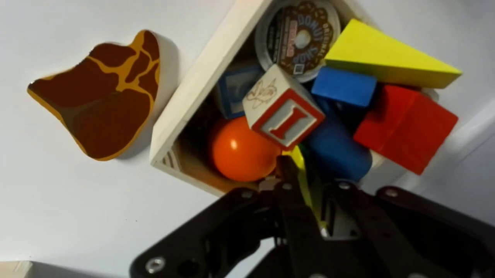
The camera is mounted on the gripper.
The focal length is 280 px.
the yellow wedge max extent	57 mm.
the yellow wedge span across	22 mm.
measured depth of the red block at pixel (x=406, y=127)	151 mm.
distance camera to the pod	155 mm.
